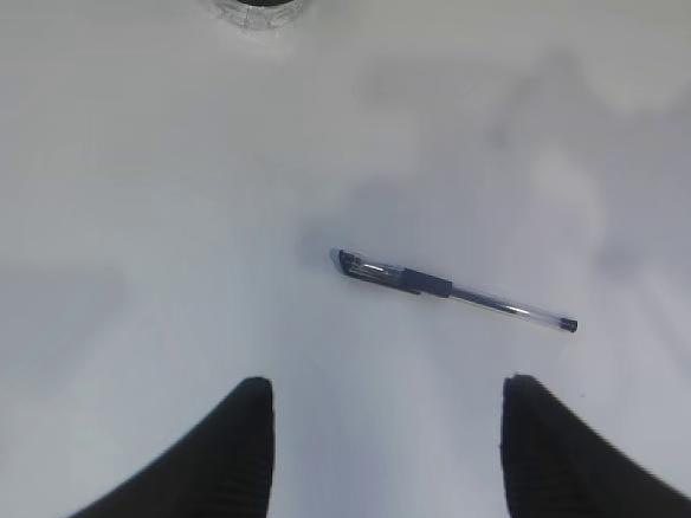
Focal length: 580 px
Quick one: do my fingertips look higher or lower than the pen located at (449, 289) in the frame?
lower
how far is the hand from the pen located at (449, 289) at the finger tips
8.6 inches
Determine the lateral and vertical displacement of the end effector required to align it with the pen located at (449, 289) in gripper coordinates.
right by 1.4 inches, down by 2.4 inches
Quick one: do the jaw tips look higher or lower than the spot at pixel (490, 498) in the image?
higher
